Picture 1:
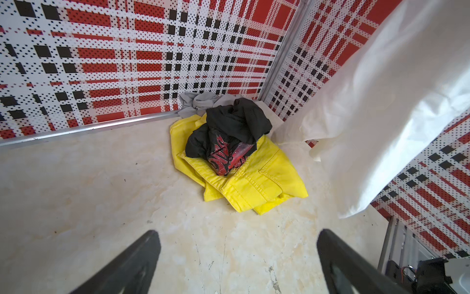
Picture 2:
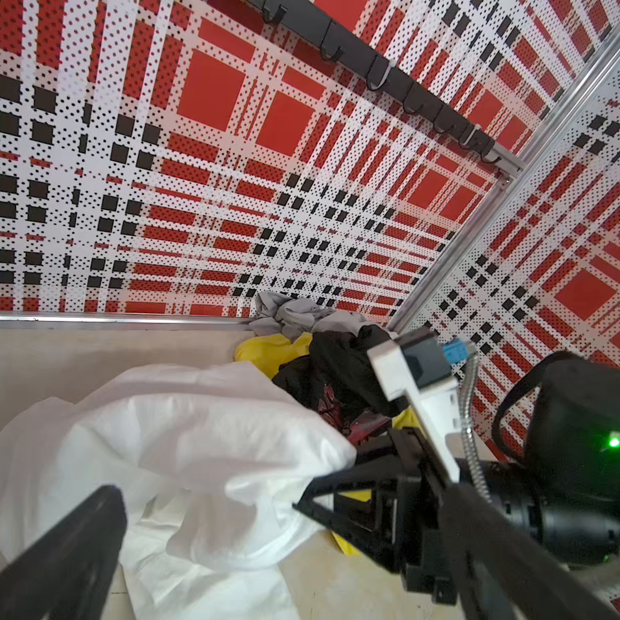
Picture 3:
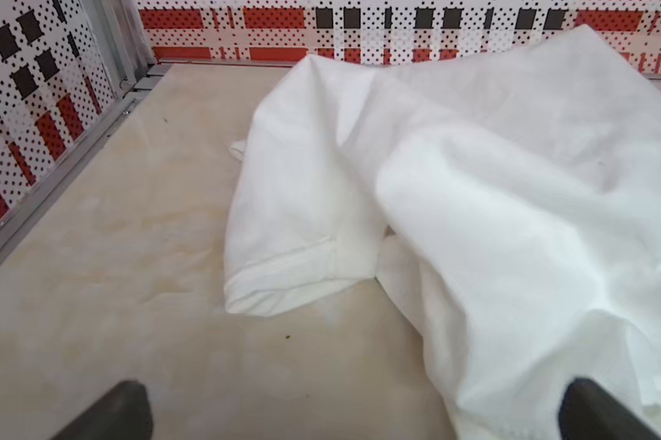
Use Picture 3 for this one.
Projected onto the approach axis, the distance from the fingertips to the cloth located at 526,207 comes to 8.6 cm.
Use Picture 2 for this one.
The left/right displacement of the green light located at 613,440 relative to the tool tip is 17.3 cm right.
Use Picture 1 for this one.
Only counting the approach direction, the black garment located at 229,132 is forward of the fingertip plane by 32.3 cm.
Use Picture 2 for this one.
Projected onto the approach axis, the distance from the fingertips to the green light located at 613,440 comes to 6.7 cm.
